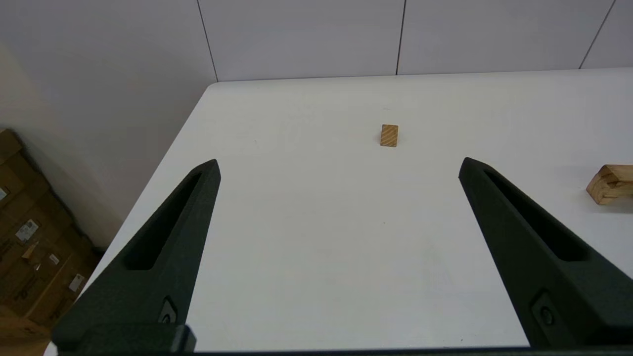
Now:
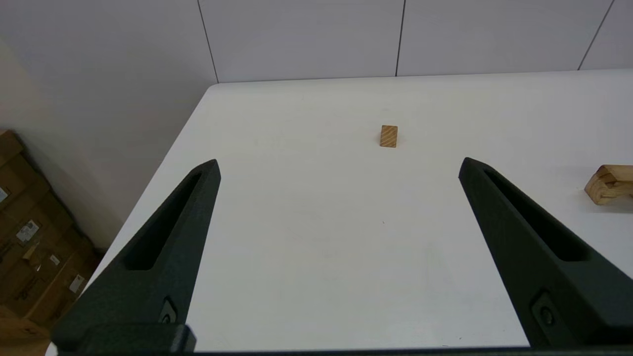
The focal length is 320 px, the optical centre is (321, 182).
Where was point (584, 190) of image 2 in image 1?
[586, 189]
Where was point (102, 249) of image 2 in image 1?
[101, 248]
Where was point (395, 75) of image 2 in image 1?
[396, 74]
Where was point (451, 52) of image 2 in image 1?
[452, 50]
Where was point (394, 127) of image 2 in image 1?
[395, 127]
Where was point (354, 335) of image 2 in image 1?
[354, 337]
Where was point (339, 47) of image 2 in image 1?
[340, 45]
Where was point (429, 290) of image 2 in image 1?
[429, 291]
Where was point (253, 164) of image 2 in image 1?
[253, 164]
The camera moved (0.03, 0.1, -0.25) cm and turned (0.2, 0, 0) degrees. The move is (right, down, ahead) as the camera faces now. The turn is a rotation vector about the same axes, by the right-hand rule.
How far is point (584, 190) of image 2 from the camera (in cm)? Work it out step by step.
Same point in image 1: (586, 189)
Lens distortion: small
Corrected for the turn = (586, 189) rotated by (-0.2, 0, 0) degrees = (586, 190)
Parallax in x = 586 − 584 = 2 px, too small to triangulate
Depth ≈ 41.5 cm
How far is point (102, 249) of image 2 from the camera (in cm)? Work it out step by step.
Same point in image 1: (101, 248)
Lens distortion: small
Corrected for the turn = (101, 248) rotated by (-0.2, 0, 0) degrees = (101, 249)
Parallax in x = 101 − 102 = -1 px, too small to triangulate
Depth ≈ 119.7 cm
